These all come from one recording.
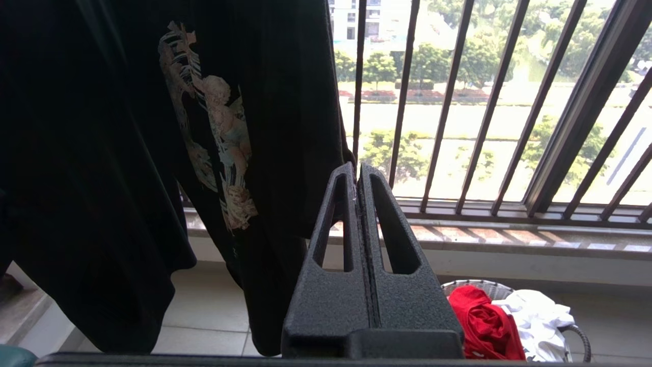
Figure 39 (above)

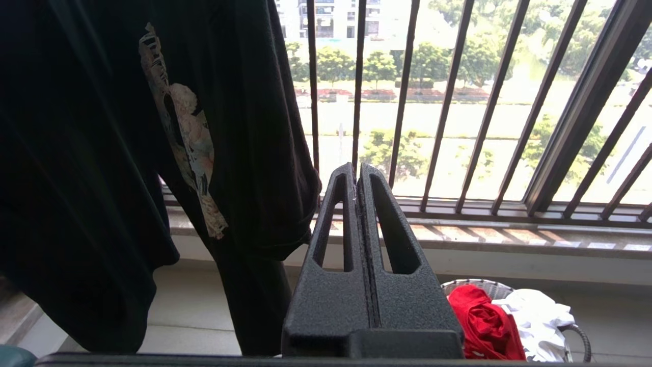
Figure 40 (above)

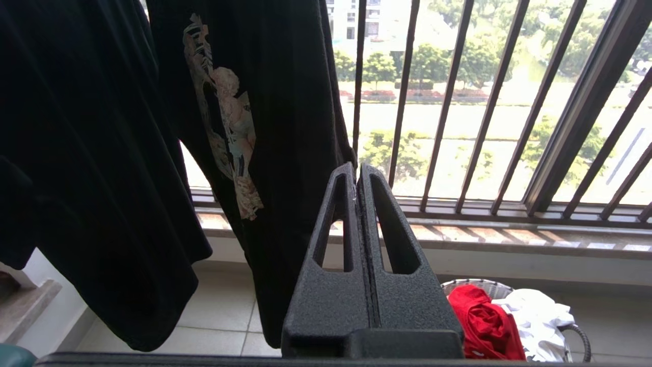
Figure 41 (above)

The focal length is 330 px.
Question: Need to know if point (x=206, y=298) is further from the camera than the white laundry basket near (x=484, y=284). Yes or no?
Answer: yes

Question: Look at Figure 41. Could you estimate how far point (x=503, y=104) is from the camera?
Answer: Around 96.0 centimeters.

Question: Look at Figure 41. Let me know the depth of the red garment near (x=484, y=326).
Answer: About 75.1 centimeters.

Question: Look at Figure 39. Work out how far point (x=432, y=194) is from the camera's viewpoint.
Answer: 120.1 centimeters.

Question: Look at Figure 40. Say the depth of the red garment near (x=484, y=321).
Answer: About 76.4 centimeters from the camera.

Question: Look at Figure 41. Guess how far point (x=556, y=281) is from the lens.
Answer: Roughly 122.5 centimeters.

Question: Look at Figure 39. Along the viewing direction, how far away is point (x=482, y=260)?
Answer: 117.6 centimeters from the camera.

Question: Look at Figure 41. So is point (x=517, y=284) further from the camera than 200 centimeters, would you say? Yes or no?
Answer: no

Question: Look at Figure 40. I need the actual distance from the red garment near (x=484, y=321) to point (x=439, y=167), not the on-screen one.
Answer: I get 52.1 centimeters.

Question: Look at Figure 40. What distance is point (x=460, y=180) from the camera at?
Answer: Roughly 114.8 centimeters from the viewpoint.

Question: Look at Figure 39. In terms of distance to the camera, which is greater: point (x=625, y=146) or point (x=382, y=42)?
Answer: Point (x=625, y=146).

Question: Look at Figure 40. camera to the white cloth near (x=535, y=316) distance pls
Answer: I'd estimate 84.1 centimeters.

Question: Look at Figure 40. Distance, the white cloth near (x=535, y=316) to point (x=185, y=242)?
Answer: They're about 117.1 centimeters apart.

